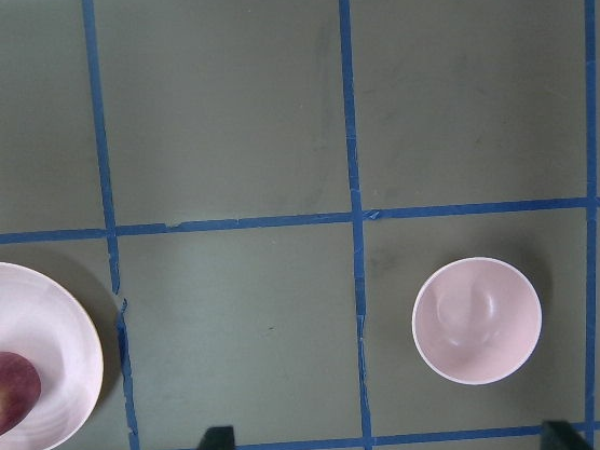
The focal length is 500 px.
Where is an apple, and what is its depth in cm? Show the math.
Position in the image: (19, 382)
Edges: (20, 356), (20, 421)
Apparent span = 421 - 356 = 65 px
Physical span: about 6.2 cm
Distance from the camera = focal length * physical span / apparent span = 500 * 6.2 / 65 = 47.7 cm
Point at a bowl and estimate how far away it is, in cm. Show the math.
Position in the image: (478, 310)
Edges: (476, 257), (476, 384)
Apparent span = 384 - 257 = 127 px
Physical span: about 11.9 cm
Distance from the camera = focal length * physical span / apparent span = 500 * 11.9 / 127 = 46.9 cm
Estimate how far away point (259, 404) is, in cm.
51.9
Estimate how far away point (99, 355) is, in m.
0.482
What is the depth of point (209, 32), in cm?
47.3
